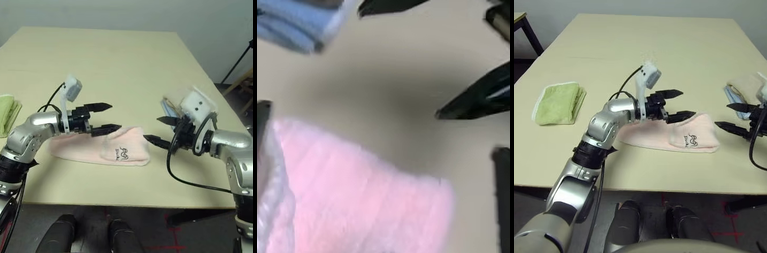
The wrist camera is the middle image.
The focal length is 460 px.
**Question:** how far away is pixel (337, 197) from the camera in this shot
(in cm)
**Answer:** 26

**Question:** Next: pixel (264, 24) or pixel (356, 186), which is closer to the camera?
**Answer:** pixel (356, 186)

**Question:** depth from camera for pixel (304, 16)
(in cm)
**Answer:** 35

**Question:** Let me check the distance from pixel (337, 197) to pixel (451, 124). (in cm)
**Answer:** 14

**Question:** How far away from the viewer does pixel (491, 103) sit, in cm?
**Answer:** 22

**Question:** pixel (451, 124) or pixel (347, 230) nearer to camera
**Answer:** pixel (347, 230)

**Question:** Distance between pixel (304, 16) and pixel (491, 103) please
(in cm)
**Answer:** 19

